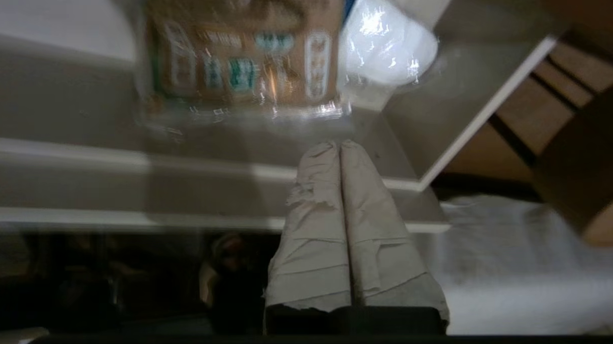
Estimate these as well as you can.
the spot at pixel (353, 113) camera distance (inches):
19.5
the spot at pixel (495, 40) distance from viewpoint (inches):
13.3
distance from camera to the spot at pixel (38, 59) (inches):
13.1
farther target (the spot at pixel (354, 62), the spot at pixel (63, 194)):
spot at pixel (354, 62)
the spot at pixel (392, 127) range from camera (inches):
19.6
